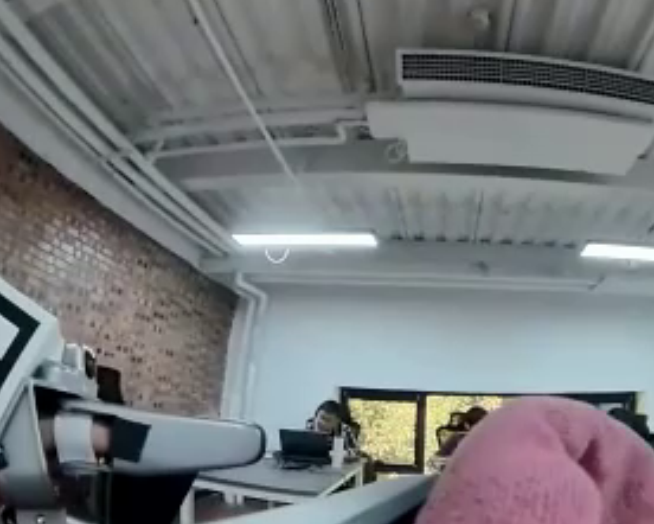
The camera is separated from pixel <313, 96> by 2.22m.
Seen from the camera, of pixel <332, 361> and pixel <242, 176> the further one is pixel <332, 361>.
The image puts pixel <380, 390> at a depth of 3.67m.
From where the picture was taken, pixel <408, 216> is about 3.31m away.
Seen from the camera, pixel <631, 193> lies at a depth of 1.77m.
